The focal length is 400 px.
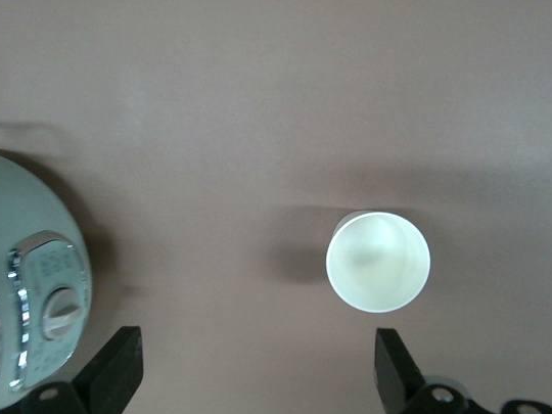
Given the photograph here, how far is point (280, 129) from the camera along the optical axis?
36.7 cm

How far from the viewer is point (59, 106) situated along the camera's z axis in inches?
14.99

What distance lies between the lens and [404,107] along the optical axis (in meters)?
0.355

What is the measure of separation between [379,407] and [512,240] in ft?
0.682

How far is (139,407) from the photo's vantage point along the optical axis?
41.7 cm

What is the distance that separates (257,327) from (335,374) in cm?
9.1

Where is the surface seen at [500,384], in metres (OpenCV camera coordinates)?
(0.219, 0.173, 0.382)

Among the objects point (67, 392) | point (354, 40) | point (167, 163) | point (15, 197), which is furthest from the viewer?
point (167, 163)

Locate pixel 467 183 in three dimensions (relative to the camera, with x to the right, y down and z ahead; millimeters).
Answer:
(176, -22, 360)

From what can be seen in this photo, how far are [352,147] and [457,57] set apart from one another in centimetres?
12.2

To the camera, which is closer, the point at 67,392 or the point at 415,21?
the point at 67,392

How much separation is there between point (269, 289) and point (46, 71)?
0.300 m

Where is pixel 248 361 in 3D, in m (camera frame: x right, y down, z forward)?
(-0.027, 0.155, 0.400)

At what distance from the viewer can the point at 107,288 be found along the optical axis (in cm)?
40.2

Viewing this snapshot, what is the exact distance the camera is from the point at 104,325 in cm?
40.7

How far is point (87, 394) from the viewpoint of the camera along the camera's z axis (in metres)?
0.116

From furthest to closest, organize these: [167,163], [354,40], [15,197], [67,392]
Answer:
[167,163]
[354,40]
[15,197]
[67,392]

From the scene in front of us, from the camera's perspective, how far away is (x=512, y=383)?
1.250 ft

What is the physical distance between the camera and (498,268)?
0.368 m

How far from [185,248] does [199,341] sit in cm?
9.6

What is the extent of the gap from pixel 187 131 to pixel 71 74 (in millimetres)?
125

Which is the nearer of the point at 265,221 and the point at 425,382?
the point at 425,382

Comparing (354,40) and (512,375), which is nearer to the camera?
(354,40)
